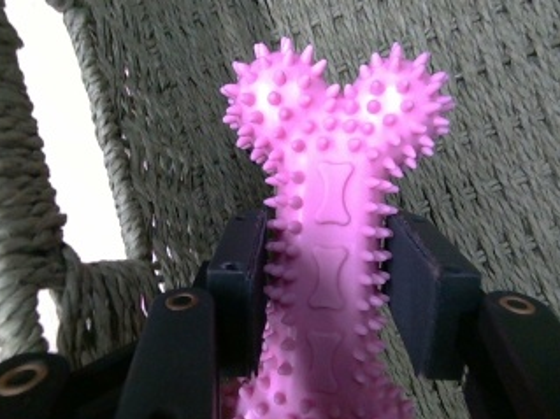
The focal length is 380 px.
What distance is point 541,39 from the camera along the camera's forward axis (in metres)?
0.157

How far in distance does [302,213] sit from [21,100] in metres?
0.063

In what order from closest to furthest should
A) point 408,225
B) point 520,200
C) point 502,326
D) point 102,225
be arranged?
1. point 502,326
2. point 408,225
3. point 520,200
4. point 102,225

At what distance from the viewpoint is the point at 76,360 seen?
64 millimetres

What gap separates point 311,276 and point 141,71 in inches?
4.96

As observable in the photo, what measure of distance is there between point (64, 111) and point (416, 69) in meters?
0.189

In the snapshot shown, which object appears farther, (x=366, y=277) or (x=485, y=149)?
(x=485, y=149)

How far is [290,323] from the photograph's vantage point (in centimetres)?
7.9

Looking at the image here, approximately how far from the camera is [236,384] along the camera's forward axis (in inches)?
3.26

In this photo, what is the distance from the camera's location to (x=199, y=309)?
6.6 centimetres

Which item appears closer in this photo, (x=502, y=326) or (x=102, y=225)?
(x=502, y=326)

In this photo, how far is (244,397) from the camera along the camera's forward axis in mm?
81

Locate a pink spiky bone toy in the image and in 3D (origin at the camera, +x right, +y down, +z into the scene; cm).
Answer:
(337, 202), at (1.2, -0.1, 7.9)

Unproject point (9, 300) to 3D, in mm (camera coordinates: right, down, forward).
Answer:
(-46, 16, 65)

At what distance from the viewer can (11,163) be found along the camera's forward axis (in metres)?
0.072

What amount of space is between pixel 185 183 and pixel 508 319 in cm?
13.3

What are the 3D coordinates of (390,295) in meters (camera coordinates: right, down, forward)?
(0.026, 0.020, 0.089)

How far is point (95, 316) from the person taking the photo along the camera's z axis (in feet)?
0.261
